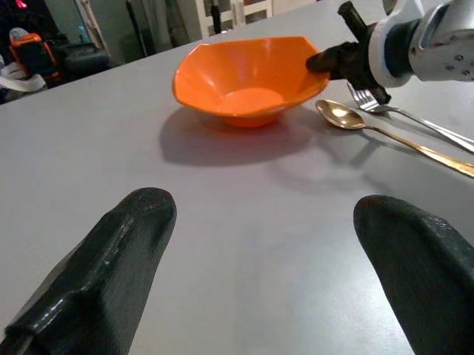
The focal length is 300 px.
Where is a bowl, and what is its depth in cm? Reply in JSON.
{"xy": [242, 81], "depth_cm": 42.9}
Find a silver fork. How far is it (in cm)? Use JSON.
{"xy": [364, 99], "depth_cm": 36.1}
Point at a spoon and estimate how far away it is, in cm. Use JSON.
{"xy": [336, 114], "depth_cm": 35.4}
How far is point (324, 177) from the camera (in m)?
0.285
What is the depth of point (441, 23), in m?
0.236
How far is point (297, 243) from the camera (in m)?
0.227
